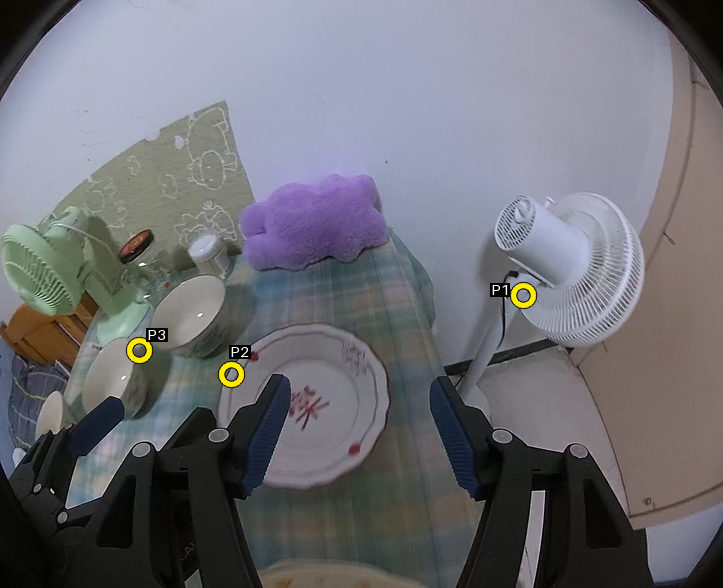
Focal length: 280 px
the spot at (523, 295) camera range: 439 millimetres
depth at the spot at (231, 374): 275 millimetres
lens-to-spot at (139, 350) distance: 356 millimetres
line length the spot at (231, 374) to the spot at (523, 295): 472 millimetres
